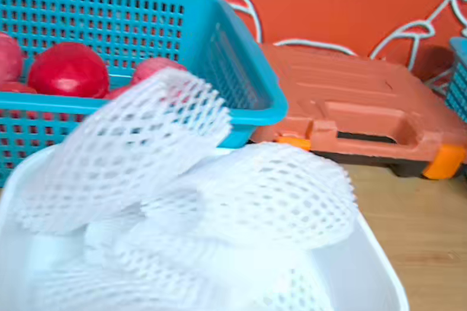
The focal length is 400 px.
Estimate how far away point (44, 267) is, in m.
0.281
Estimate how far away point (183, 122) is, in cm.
21.4
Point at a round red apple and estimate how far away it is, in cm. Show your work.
Position in the image: (69, 69)
Opposite edges: (31, 65), (108, 72)
Size in pixels = √((108 - 31)² + (72 - 65)²) = 77 px
Physical size ≈ 7.0 cm
Depth = focal length · physical size / size in pixels = 400 · 7.0 / 77 = 36.4 cm
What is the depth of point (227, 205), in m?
0.205
